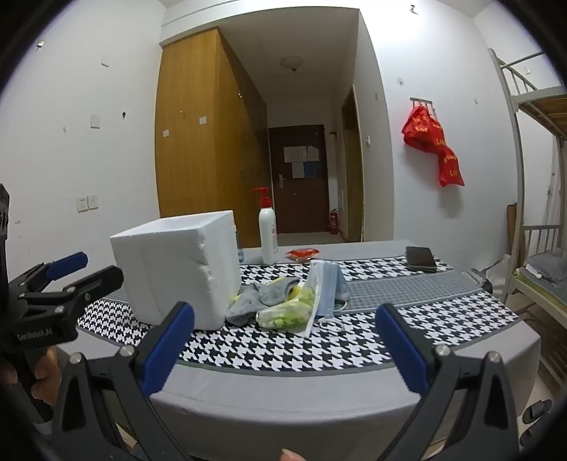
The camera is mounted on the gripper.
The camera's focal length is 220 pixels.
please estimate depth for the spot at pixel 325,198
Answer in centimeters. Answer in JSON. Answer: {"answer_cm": 396.2}
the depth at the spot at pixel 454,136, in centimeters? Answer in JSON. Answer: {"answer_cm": 113.7}
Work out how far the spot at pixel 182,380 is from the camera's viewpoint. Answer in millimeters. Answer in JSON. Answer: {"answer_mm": 200}
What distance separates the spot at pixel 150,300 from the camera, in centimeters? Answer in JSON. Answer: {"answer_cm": 28.9}
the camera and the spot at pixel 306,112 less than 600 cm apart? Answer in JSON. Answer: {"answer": true}
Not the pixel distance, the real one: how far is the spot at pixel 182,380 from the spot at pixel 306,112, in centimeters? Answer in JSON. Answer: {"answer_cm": 428.6}
